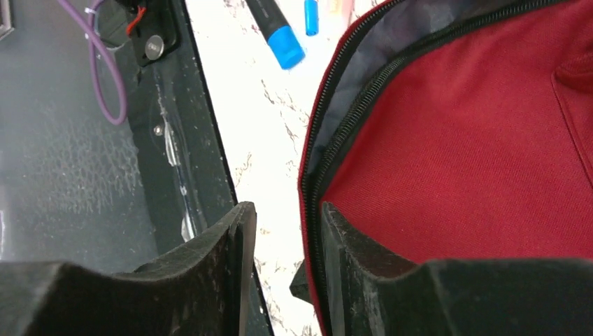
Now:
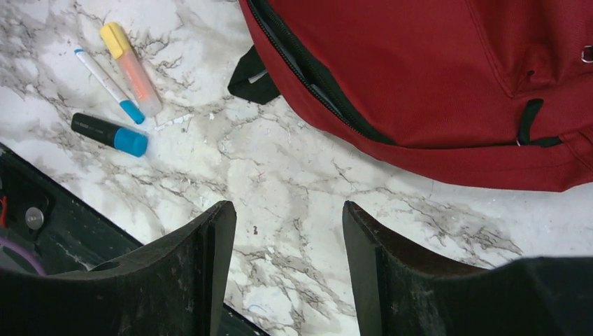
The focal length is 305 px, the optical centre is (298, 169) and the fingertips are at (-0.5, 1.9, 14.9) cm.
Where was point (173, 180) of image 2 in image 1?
[295, 118]
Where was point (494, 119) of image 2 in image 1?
out of view
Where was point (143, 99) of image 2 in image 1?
[333, 15]
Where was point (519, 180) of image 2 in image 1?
out of view
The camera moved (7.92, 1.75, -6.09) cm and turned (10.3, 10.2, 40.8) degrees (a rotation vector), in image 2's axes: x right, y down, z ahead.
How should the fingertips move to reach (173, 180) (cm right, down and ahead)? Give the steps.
Match in image 1: (295, 118)
Lens distortion: small
Corrected for the turn = (295, 118) rotated by (-10.3, -10.2, -40.8) degrees = (230, 202)
Shift in x = 230 − 173 = 57 px
Pixels from centre = 230 − 298 = -68 px
Depth = (focal length × move right − pixels from centre × move ahead) / shift = (305 × 7.92 − (-68) × (-6.09)) / 57 = (2415.6 − 414.12) / 57 = 2001.48 / 57 = 35.1 cm
Right of the camera = (x − centre x) × depth / focal length = (173 − 298) × 35.1 / 305 = -14.4 cm
Down from the camera = (y − centre y) × depth / focal length = (180 − 169) × 35.1 / 305 = 1.3 cm
Offset = (right, down, depth) − fingertips = (-14.4, 1.3, 35.1) − (-0.5, 1.9, 14.9) = (-13.9, -0.6, 20.2) cm
Between the fingers? no
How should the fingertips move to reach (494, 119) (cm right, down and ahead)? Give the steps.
Match in image 1: out of view, so can't triangulate
Depth by eye ≈ 23.6 cm
Right of the camera ≈ 15.4 cm
Down from the camera ≈ -4.0 cm
Offset = (right, down, depth) − fingertips = (15.4, -4.0, 23.6) − (-0.5, 1.9, 14.9) = (15.9, -5.9, 8.7) cm
Between the fingers? no
